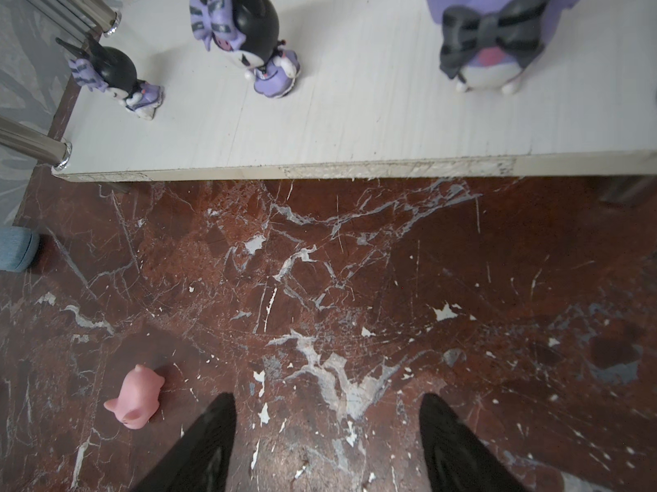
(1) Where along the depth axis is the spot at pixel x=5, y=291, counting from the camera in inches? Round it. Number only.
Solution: 17
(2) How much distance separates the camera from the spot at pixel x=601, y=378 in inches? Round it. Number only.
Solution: 5
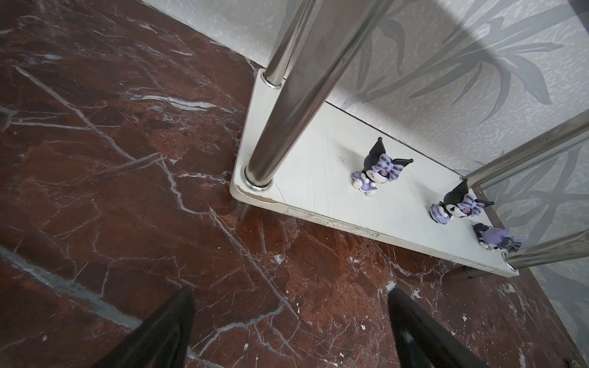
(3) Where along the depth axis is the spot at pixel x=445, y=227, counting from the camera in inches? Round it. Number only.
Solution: 12
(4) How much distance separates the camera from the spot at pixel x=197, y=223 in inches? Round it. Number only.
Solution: 8
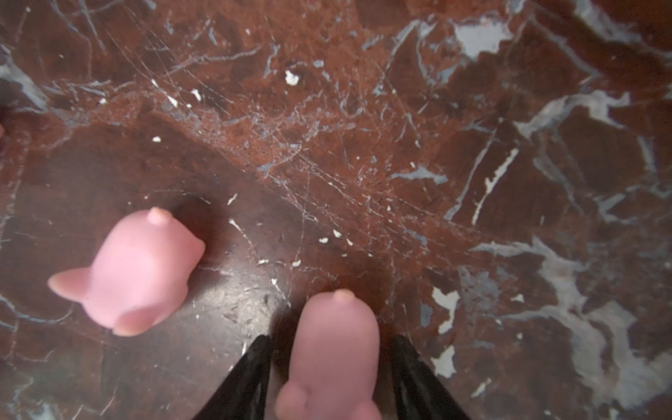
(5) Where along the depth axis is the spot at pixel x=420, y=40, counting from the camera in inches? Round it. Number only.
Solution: 4
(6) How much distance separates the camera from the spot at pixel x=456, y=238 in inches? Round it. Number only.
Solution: 4
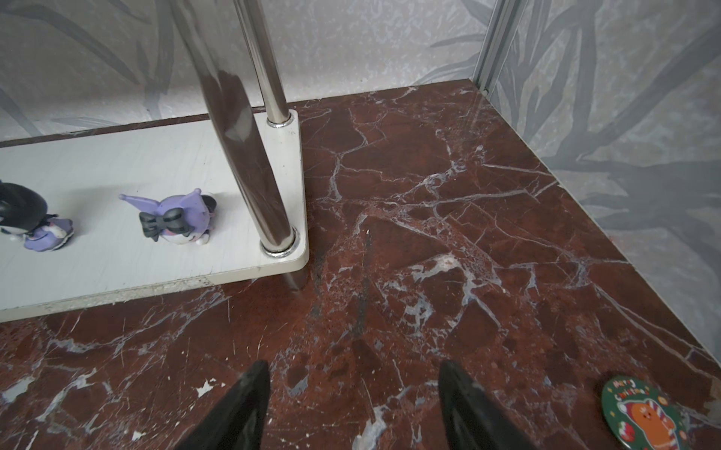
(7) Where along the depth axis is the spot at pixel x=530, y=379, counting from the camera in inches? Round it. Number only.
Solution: 8
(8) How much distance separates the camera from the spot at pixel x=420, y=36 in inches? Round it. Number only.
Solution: 17
